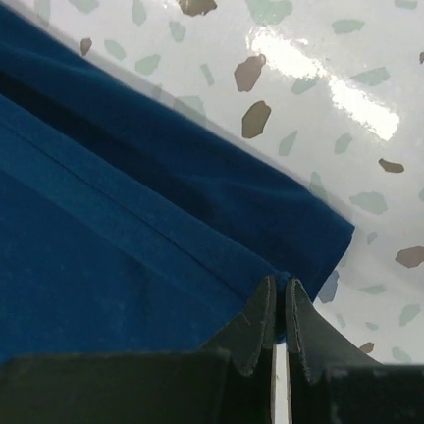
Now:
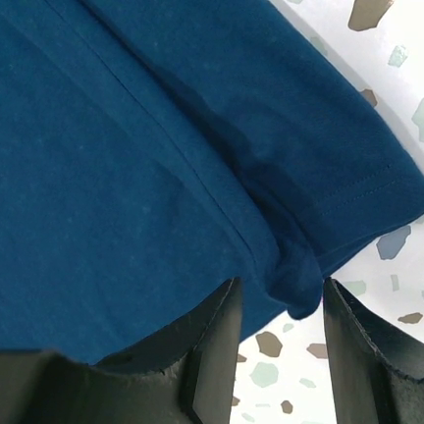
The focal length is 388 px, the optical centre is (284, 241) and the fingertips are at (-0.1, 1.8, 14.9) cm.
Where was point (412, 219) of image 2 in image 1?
[336, 262]
